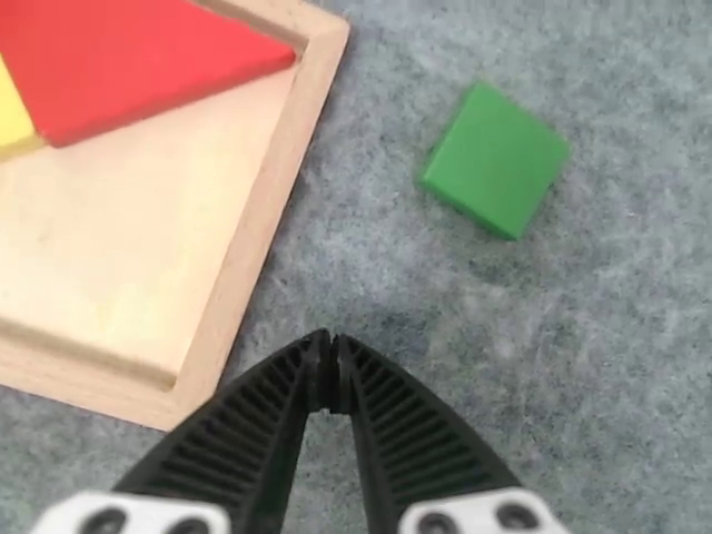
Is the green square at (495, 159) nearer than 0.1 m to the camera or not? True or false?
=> False
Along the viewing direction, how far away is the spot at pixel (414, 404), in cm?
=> ~10.2 cm
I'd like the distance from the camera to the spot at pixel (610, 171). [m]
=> ~0.171 m
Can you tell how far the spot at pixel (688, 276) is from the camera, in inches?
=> ~6.9 in
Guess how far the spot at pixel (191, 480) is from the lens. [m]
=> ~0.080 m
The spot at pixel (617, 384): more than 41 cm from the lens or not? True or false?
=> False
